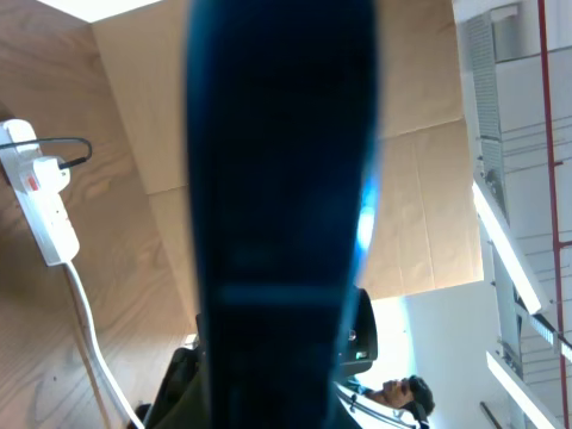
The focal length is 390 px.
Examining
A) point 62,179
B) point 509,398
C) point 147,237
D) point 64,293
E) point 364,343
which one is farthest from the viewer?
point 509,398

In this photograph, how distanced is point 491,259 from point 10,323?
3900 mm

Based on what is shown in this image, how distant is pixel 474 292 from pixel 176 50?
3681 mm

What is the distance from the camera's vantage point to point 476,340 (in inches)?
151.49

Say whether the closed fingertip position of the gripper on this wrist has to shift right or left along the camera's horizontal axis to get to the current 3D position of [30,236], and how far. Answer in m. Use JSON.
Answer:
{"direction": "left", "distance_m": 0.349}

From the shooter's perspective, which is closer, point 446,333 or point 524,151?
point 524,151

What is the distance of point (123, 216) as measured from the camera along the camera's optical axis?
0.811 metres

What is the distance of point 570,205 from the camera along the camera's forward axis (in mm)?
3182

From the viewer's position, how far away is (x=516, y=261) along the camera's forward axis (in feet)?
9.996

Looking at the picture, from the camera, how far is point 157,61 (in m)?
0.870

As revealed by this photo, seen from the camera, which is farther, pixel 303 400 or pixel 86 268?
pixel 86 268

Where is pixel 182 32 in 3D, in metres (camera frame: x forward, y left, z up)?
(0.849, 0.230, 0.405)

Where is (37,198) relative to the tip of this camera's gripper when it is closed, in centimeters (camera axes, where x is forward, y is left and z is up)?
(41.5, 33.4, 5.6)

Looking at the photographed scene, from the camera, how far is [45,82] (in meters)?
0.636

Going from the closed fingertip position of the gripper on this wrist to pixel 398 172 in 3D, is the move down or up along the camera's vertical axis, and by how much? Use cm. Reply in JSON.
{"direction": "up", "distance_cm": 13.3}

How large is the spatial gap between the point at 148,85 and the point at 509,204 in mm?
3143

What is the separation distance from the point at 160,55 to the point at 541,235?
3.407 m

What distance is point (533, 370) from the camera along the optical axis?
3.548 m

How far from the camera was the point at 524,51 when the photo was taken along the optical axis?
2962 millimetres

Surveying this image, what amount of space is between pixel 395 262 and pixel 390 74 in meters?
0.446

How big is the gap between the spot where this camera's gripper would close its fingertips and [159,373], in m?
0.824

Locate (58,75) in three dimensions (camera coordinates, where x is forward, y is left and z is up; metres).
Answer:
(0.678, 0.412, 0.252)

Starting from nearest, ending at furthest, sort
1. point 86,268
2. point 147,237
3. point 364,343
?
point 364,343 < point 86,268 < point 147,237

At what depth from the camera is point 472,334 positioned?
3.830 meters

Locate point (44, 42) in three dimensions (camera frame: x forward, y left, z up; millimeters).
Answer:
(655, 425, 303)

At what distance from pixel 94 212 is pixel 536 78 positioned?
332.0 centimetres
